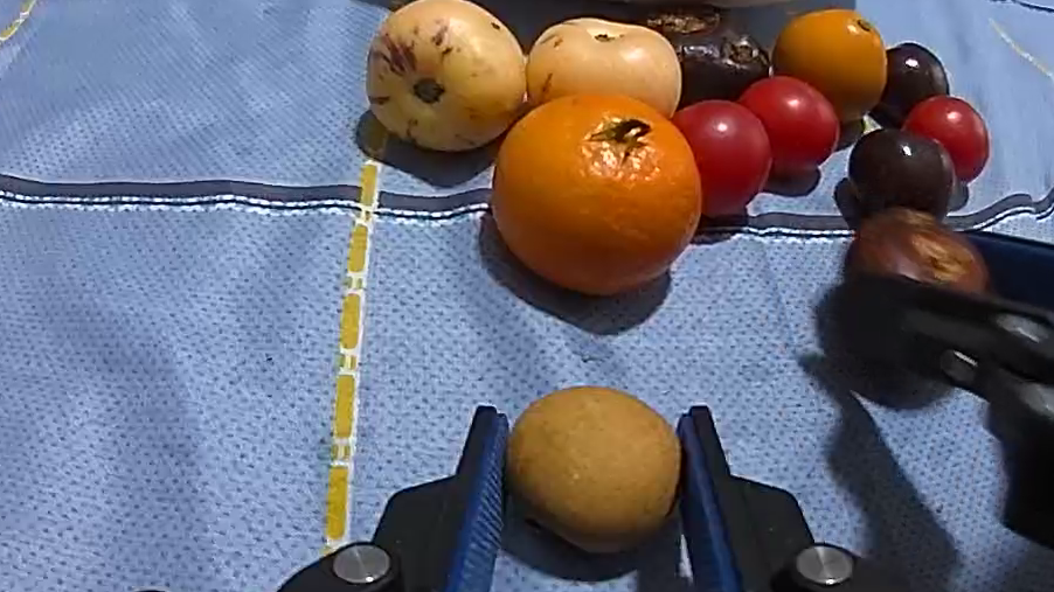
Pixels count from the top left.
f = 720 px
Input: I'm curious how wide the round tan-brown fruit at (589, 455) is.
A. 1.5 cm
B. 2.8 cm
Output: B
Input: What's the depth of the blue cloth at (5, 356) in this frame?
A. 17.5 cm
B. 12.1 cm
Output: B
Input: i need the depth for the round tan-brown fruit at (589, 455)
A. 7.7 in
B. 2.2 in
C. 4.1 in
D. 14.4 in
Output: C
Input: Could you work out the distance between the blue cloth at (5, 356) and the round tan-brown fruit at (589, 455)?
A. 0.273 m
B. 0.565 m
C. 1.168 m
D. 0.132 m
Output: D
